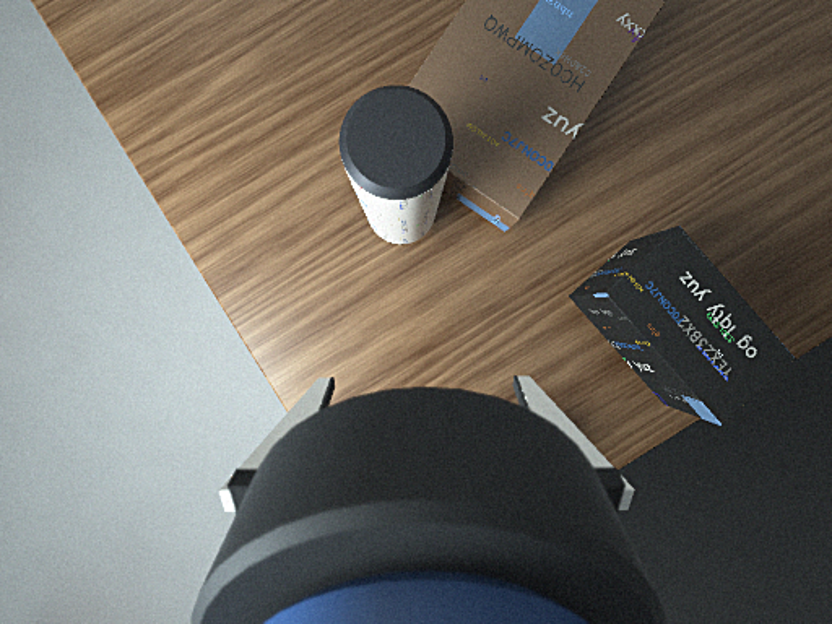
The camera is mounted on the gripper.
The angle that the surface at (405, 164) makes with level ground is 0 degrees.
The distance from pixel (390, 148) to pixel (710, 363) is 0.244 metres.
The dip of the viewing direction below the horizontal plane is 89 degrees.
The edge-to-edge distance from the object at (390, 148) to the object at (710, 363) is 0.122 metres.
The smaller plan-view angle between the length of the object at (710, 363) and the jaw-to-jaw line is 49 degrees.
